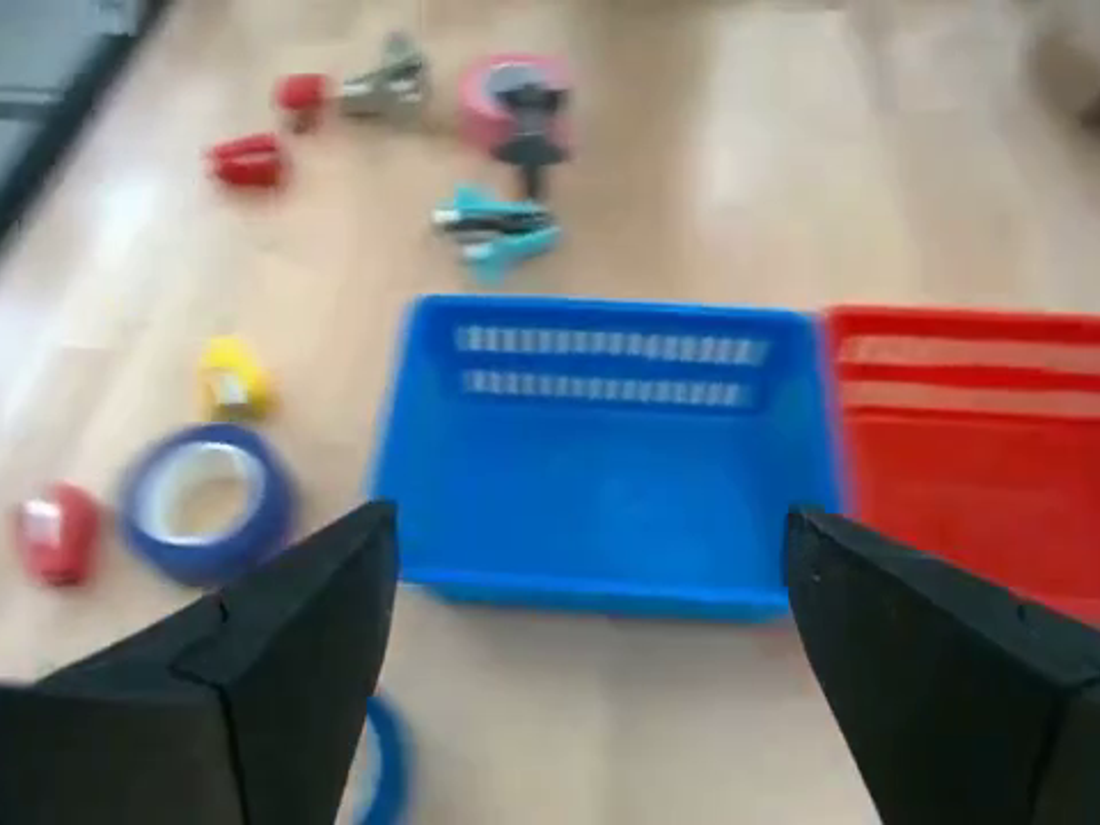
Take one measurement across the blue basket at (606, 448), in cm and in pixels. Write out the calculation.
True size ≈ 15.1 cm
Edge pixels: (383, 444), (834, 470)
Apparent size = √((834 - 383)² + (470 - 444)²) = 452 px
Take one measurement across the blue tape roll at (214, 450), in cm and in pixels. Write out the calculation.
True size ≈ 6.0 cm
Edge pixels: (128, 544), (280, 468)
Apparent size = √((280 - 128)² + (544 - 468)²) = 170 px
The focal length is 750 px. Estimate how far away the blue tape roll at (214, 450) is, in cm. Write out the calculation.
Depth = focal length × true size / apparent size = 750 × 6.0 / 170 = 26.5 cm
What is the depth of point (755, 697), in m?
0.257
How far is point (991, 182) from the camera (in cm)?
39.2
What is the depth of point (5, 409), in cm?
33.4
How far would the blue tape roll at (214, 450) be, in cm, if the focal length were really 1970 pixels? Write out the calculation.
Depth = focal length × true size / apparent size = 1970 × 6.0 / 170 = 69.5 cm
